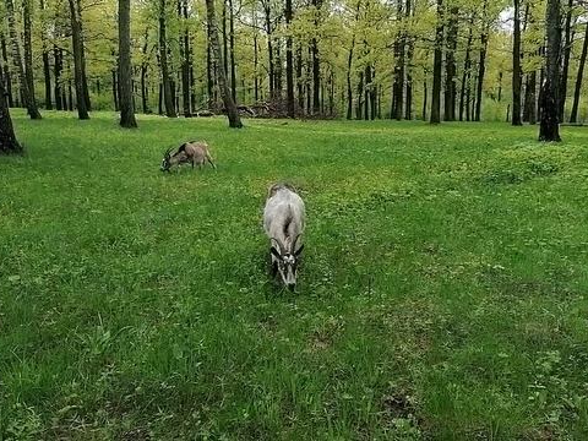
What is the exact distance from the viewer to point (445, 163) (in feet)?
56.3

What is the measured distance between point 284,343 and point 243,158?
42.0ft

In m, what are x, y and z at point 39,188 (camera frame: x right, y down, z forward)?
(-5.68, -0.73, 13.27)

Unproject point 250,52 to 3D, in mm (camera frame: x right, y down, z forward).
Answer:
(-5014, -19422, 68334)

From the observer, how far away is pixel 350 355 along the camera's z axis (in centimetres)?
593

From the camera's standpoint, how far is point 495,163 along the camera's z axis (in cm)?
1663

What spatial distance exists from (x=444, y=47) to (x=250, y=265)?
31767 millimetres

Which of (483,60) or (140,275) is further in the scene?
(483,60)

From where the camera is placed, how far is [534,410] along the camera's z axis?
5023 millimetres

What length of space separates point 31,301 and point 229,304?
2387 mm

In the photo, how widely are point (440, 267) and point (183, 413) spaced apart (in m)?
4.68

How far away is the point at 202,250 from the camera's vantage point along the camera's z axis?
9.26 metres

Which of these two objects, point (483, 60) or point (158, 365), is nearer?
point (158, 365)

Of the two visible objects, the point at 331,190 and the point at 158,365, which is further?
the point at 331,190

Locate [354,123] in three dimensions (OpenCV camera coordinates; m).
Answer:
(4.11, -6.60, 40.11)

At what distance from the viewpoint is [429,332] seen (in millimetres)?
6510

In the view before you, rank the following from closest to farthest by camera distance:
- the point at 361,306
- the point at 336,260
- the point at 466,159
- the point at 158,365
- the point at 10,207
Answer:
the point at 158,365 → the point at 361,306 → the point at 336,260 → the point at 10,207 → the point at 466,159

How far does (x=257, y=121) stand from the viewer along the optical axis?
38510mm

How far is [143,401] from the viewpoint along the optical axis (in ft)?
17.2

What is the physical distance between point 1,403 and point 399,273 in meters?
5.14

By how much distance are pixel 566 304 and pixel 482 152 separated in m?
13.0

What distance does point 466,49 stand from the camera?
45196mm

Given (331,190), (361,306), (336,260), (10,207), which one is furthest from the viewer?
(331,190)
